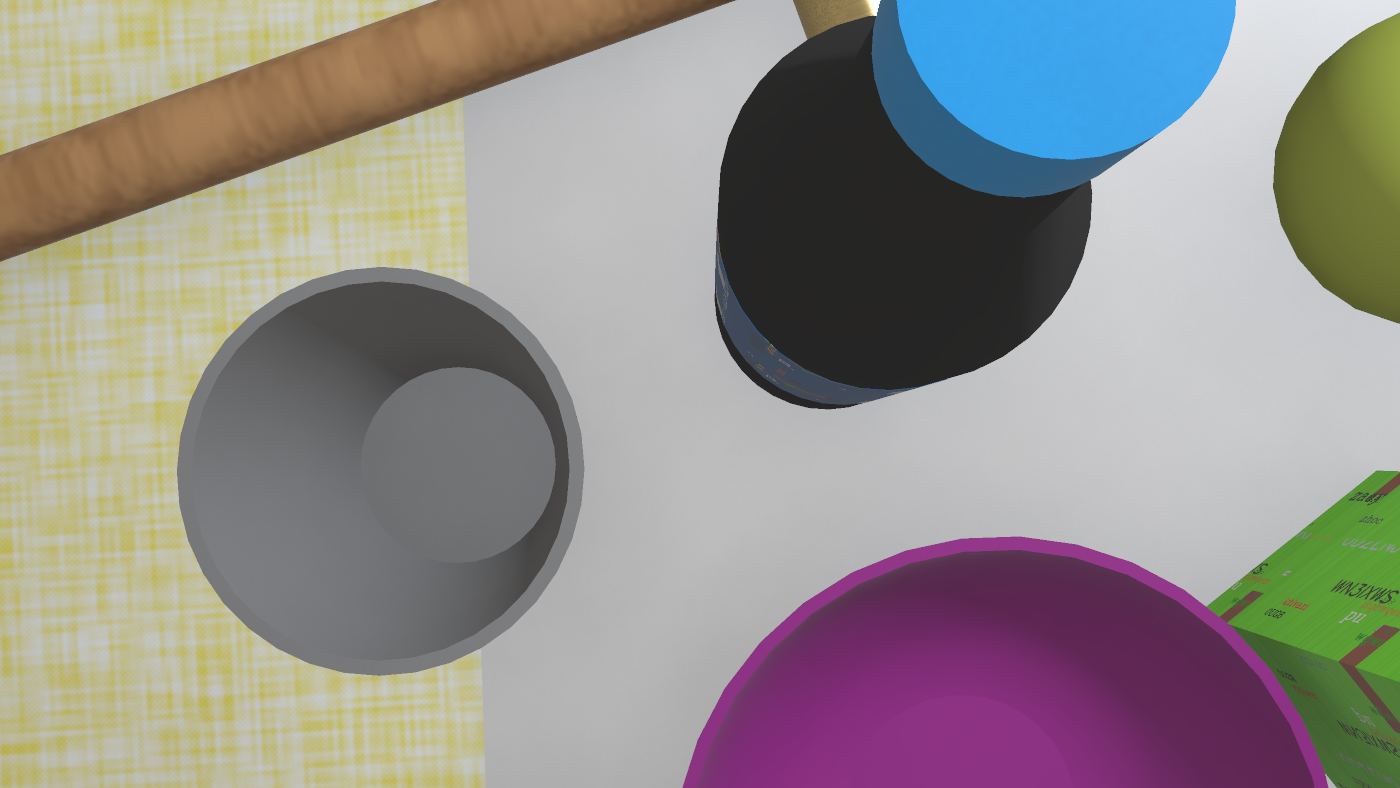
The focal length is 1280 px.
Q1. Could you estimate how far the surface at x=747, y=124 is from the camera? No need to be exact. Tell me briefly.
A1. The depth at the surface at x=747, y=124 is 200 mm.

Q2. What depth would a depth sensor at the camera report for the cup at x=380, y=471? No need to be exact. Answer in a sentence.
A2. From the viewpoint of this photo, the cup at x=380, y=471 is 339 mm away.

Q3. Give me the depth of the surface at x=615, y=543. No need to be exact. Answer in a sentence.
A3. From the lens, the surface at x=615, y=543 is about 342 mm away.

Q4. closest to cam between the surface at x=727, y=760 and the bottle at x=935, y=181? Answer in a sentence.
A4. In the depth comparison of the surface at x=727, y=760 and the bottle at x=935, y=181, the closer one is the bottle at x=935, y=181.

Q5. Tell me the distance between the camera and the surface at x=969, y=345. No need to be exact. Answer in a sentence.
A5. Measured from the camera, the surface at x=969, y=345 is 194 mm away.

Q6. Give me the direct distance from the surface at x=967, y=657 to the surface at x=747, y=124. No need to be exact. Answer in a sentence.
A6. The surface at x=967, y=657 and the surface at x=747, y=124 are 185 mm apart.

Q7. Can you tell how far the surface at x=967, y=657 is from the camera? No need to be exact. Answer in a sentence.
A7. In camera coordinates, the surface at x=967, y=657 has a depth of 334 mm.

